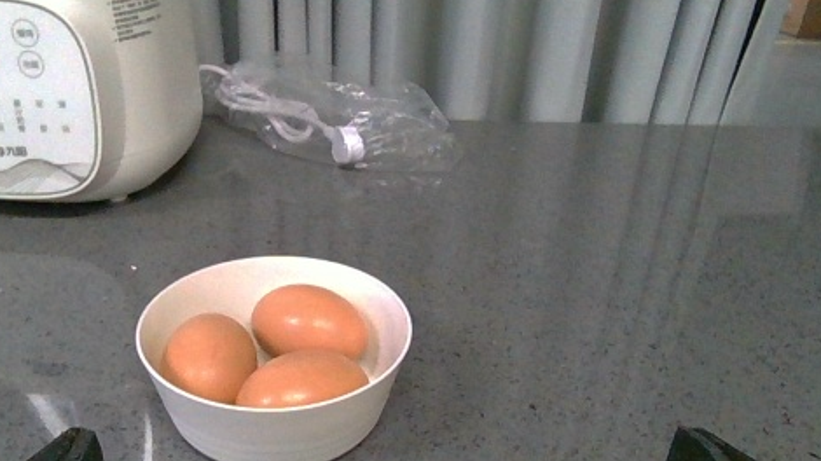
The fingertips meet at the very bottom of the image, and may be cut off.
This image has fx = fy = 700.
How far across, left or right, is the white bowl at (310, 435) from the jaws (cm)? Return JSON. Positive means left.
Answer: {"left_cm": 1}
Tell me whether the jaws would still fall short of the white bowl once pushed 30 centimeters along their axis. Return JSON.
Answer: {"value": false}
